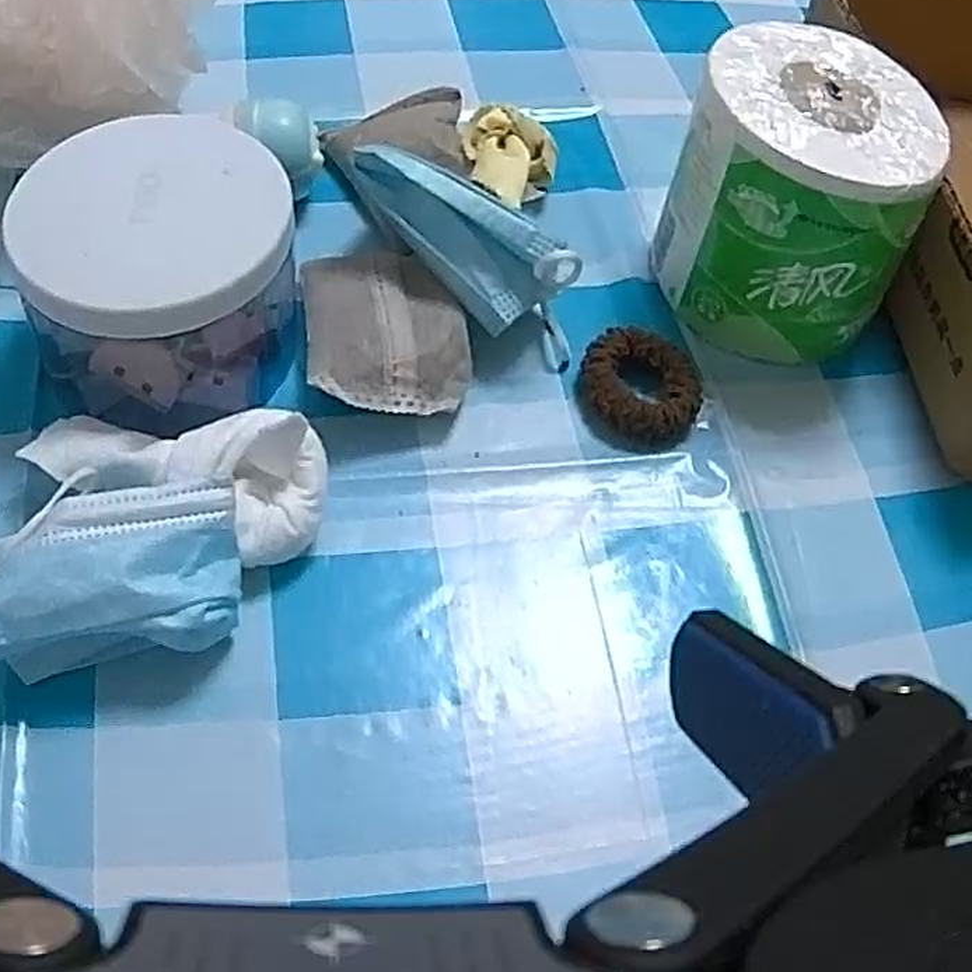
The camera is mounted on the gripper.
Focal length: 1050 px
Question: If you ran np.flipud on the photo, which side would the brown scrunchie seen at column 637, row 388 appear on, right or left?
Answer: Right.

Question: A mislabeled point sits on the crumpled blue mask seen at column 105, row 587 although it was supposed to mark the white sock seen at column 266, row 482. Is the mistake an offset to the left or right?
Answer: Left.

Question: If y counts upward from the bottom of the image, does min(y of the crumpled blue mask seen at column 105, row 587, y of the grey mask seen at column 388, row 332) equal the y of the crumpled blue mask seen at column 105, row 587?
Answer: Yes.

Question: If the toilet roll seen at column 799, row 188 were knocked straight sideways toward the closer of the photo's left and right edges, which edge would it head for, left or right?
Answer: Right.

